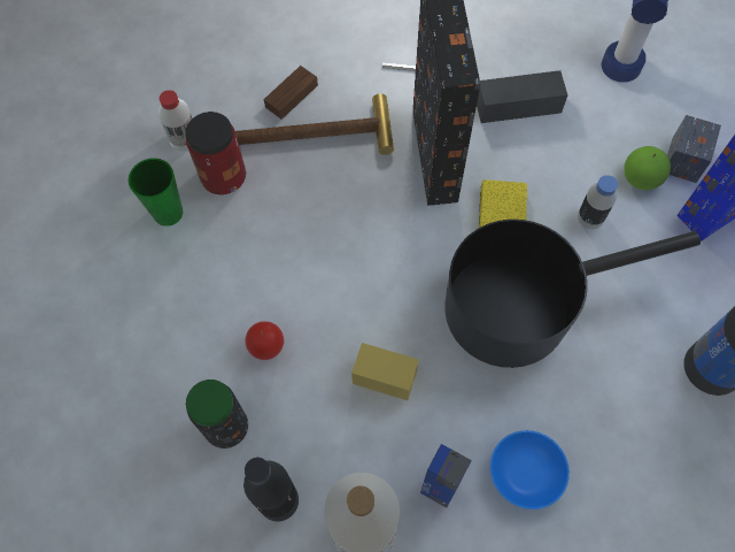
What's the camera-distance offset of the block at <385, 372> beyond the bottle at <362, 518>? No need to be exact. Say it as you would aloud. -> Thirty-one centimetres.
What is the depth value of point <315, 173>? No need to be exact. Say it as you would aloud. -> One hundred thirty-nine centimetres.
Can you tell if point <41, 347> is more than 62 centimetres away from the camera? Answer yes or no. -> Yes.
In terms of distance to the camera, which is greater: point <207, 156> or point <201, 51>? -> Point <201, 51>.
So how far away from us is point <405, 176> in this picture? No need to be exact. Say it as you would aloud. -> One hundred thirty-nine centimetres.
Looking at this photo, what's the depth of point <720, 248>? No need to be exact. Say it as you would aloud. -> One hundred thirty-two centimetres.
